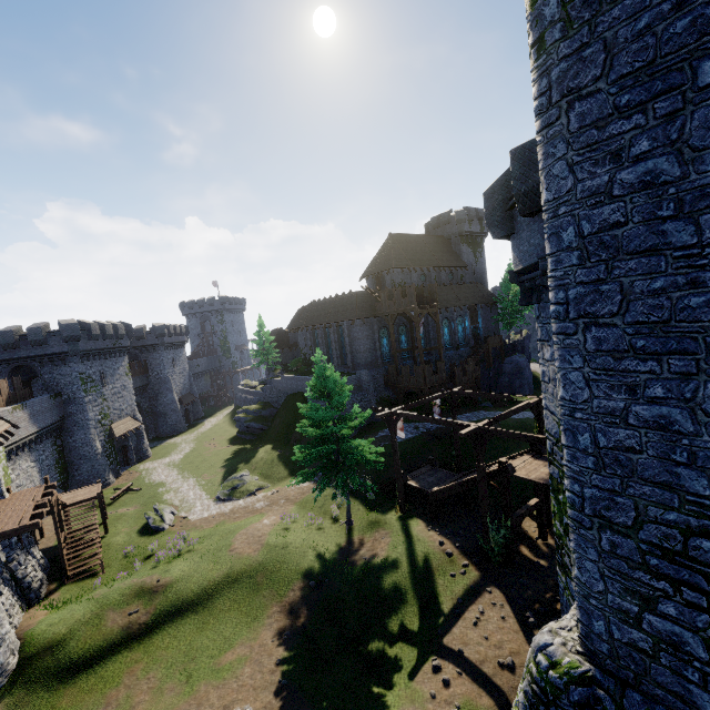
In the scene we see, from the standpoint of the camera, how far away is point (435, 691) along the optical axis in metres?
11.8

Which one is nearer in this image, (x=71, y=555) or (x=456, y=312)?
(x=71, y=555)

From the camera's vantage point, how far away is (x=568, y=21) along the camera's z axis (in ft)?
18.4

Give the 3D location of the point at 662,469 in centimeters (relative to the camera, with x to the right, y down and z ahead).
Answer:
(480, 179, 553)

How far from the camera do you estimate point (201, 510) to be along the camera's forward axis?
28734 millimetres

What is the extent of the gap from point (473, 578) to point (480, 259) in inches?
2001

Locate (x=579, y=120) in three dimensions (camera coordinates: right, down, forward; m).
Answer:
(3.61, -3.77, 5.70)

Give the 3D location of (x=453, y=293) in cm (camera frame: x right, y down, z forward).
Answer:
(1378, -864, 4984)

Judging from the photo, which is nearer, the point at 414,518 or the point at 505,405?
the point at 414,518

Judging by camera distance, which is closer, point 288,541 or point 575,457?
point 575,457

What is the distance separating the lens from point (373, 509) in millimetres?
23500

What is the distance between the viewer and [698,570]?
5.37m

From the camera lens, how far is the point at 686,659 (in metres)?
5.67

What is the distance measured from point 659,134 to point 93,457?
4569 cm

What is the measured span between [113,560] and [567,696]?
26424 mm

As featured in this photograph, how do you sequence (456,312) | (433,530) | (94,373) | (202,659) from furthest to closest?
(456,312) → (94,373) → (433,530) → (202,659)

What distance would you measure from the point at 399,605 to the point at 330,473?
7.23 meters

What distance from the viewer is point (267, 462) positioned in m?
36.2

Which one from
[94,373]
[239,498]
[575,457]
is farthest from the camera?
[94,373]

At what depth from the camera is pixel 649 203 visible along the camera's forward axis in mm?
5168

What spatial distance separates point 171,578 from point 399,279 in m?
39.0

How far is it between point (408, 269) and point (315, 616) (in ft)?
132

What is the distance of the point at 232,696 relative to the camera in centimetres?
1311
